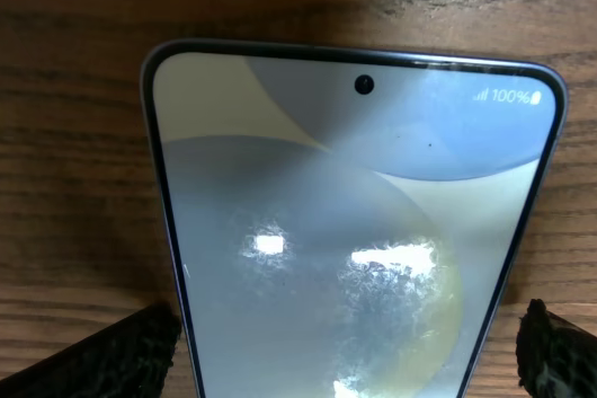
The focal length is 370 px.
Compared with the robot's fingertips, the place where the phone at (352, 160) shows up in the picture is higher.
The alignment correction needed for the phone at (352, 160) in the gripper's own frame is 0.0 inches right and 1.8 inches up.
